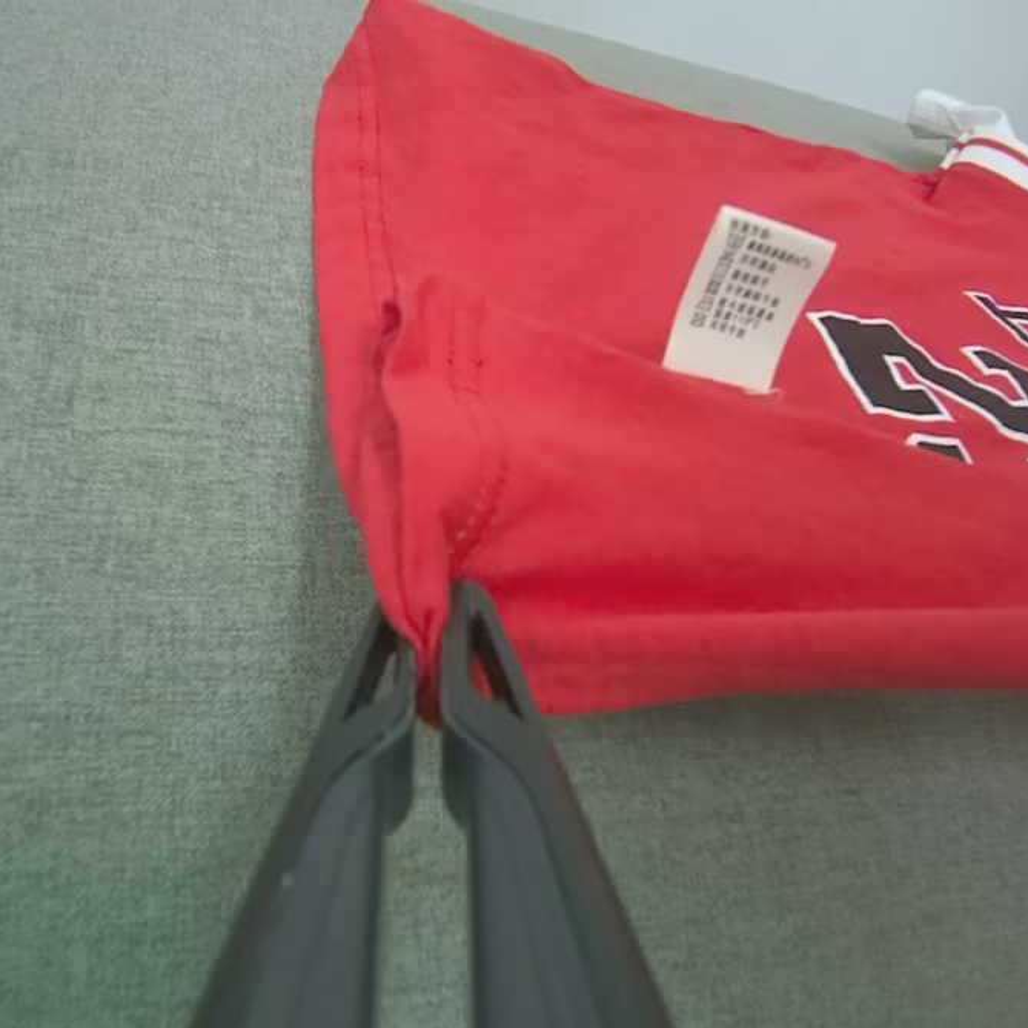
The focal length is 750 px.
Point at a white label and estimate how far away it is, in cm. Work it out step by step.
Pixel: (762, 258)
Endpoints: (714, 378), (779, 224)
Apparent size = sqrt((779 - 714)**2 + (378 - 224)**2) = 167 px
Physical size ~ 3.3 cm
Distance from the camera = focal length * physical size / apparent size = 750 * 3.3 / 167 = 14.8 cm
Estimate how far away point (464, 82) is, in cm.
22.8
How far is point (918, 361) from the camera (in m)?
0.210
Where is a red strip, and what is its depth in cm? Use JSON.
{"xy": [981, 140], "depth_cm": 29.6}
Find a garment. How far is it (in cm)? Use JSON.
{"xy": [981, 512], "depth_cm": 16.2}
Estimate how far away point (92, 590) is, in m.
0.122
